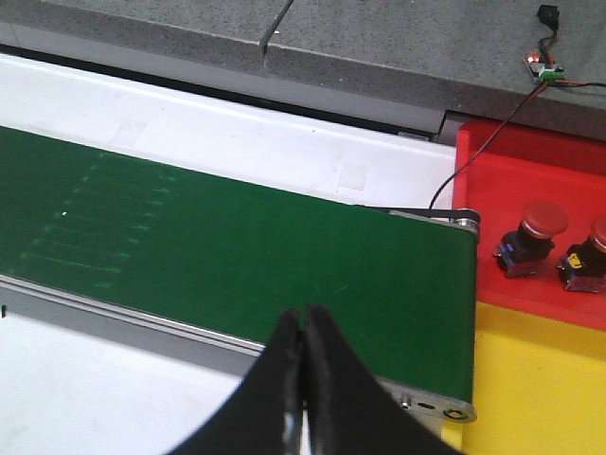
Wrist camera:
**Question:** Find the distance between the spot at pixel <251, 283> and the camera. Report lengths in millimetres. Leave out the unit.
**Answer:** 361

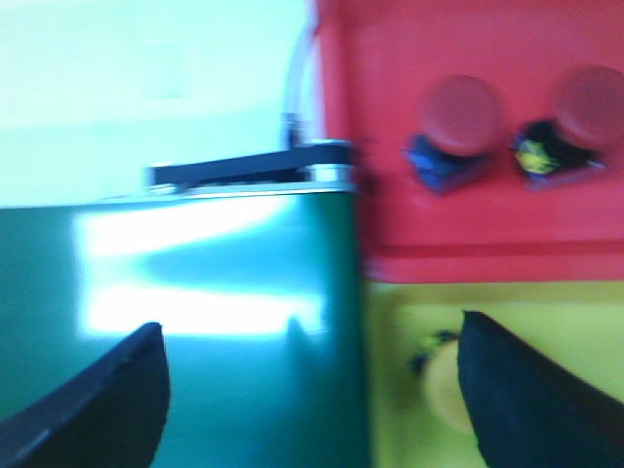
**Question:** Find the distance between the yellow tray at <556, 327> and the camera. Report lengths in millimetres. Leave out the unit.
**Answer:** 272

